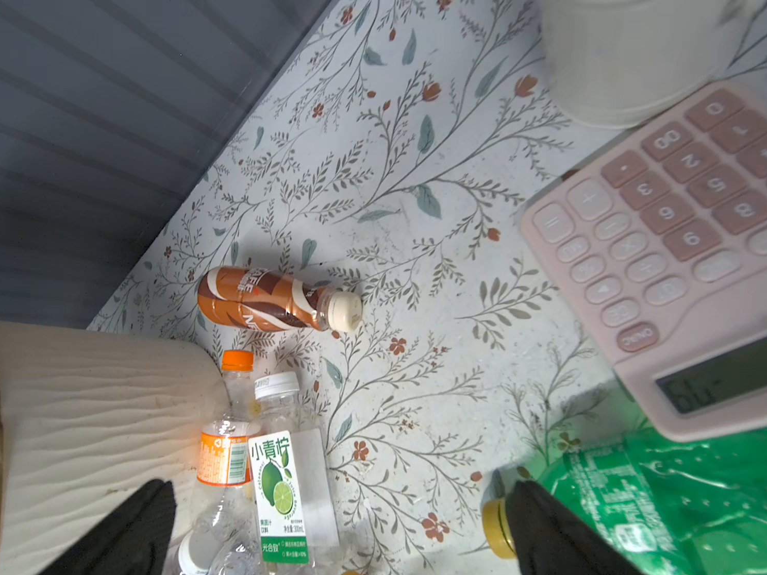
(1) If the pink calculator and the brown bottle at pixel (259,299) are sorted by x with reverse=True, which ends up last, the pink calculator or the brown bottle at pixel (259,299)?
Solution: the brown bottle
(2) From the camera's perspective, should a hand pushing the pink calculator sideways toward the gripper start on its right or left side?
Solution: right
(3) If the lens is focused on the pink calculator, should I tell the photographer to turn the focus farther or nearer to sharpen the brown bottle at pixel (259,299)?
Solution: farther
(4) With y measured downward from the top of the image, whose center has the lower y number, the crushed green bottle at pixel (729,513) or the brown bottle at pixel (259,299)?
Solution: the brown bottle
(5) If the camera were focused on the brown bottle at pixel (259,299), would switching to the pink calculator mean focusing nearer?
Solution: yes
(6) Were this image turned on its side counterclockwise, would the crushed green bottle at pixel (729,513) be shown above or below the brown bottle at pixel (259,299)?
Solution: above
